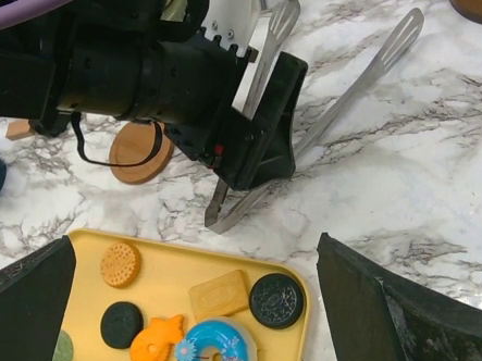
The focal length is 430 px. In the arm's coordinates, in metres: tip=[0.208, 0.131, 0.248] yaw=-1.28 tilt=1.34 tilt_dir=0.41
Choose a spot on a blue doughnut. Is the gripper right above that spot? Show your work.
Blue doughnut: pixel (222, 335)
Going straight down, the gripper lands at: (339, 330)
Offset right in the image ≈ -0.089 m
Offset up in the image ≈ -0.001 m
Image right, in the arm's axes = (cos(yaw), sin(yaw)) = (cos(-1.28), sin(-1.28)) = (0.287, -0.958)
Image up, in the arm's axes = (-sin(yaw), cos(yaw)) = (0.958, 0.287)
Move = offset right · image right + offset up · image up = -0.089 · (0.287, -0.958) + (-0.001) · (0.958, 0.287) = (-0.027, 0.085) m
Goal = tip + move = (0.208, 0.131) + (-0.027, 0.085) = (0.181, 0.216) m
Length of the move = √((-0.027)² + 0.085²) = 0.089 m
Lined up (within 0.02 m)? 0.089 ≥ 0.02, so no
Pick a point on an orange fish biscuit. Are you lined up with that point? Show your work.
Orange fish biscuit: pixel (151, 346)
Going straight down, the gripper lands at: (339, 330)
Offset right in the image ≈ -0.170 m
Offset up in the image ≈ -0.003 m
Image right, in the arm's axes = (cos(yaw), sin(yaw)) = (cos(-1.28), sin(-1.28)) = (0.287, -0.958)
Image up, in the arm's axes = (-sin(yaw), cos(yaw)) = (0.958, 0.287)
Move = offset right · image right + offset up · image up = -0.170 · (0.287, -0.958) + (-0.003) · (0.958, 0.287) = (-0.052, 0.162) m
Goal = tip + move = (0.208, 0.131) + (-0.052, 0.162) = (0.156, 0.293) m
Length of the move = √((-0.052)² + 0.162²) = 0.170 m
Lined up (within 0.02 m)? 0.170 ≥ 0.02, so no
